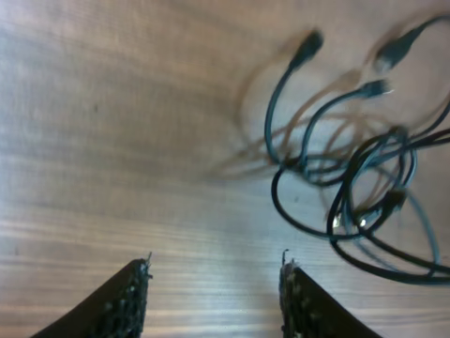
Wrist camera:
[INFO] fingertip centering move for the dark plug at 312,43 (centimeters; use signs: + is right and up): (8, 5)
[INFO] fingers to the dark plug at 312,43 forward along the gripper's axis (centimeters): 22
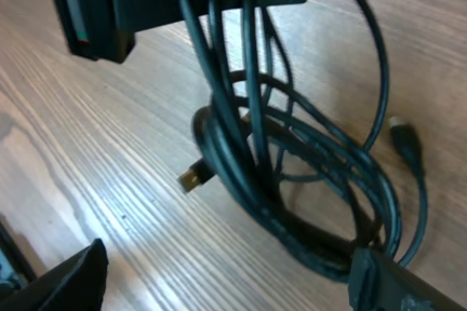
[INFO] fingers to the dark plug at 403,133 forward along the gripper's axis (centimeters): 19
